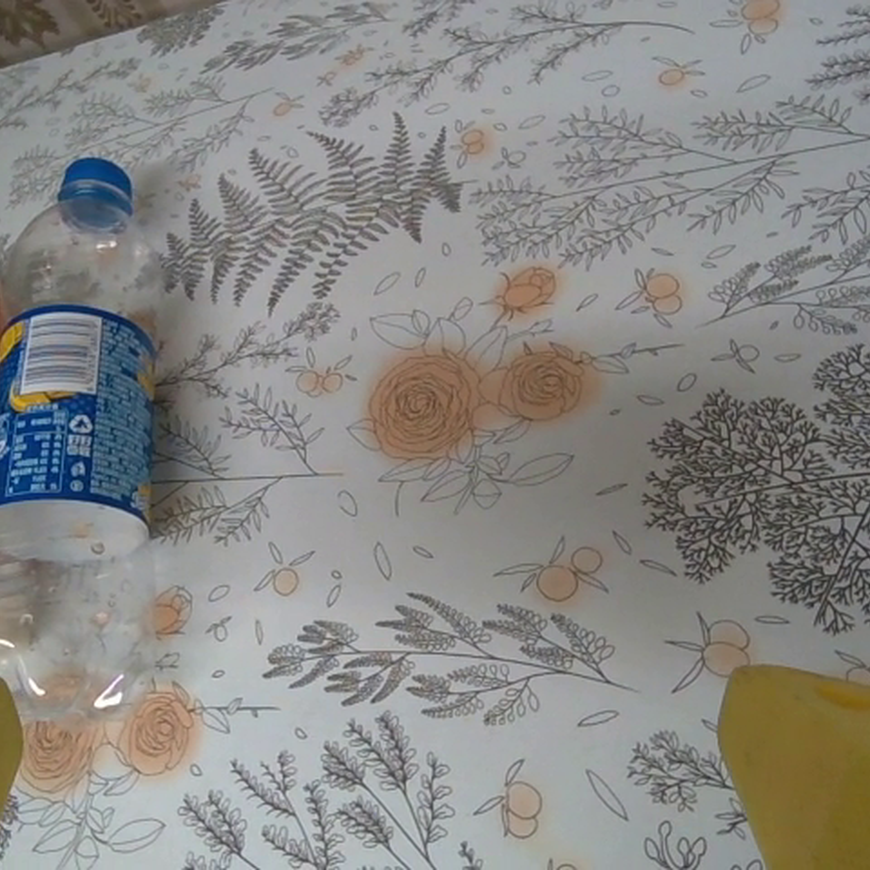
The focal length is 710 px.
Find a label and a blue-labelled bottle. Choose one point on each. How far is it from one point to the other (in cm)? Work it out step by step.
Label: pixel (71, 439), depth: about 23.0 cm
Blue-labelled bottle: pixel (42, 597), depth: about 25.3 cm
Offset in the image plane: about 6.0 cm
Depth offset = 25.3 - 23.0 = 2.3 cm
Distance = sqrt(offset in the image plane^2 + depth offset^2) = sqrt(6.0^2 + 2.3^2) = 6.4 cm
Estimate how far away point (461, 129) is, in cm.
30.0
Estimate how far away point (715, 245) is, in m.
0.238
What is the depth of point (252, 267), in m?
0.309
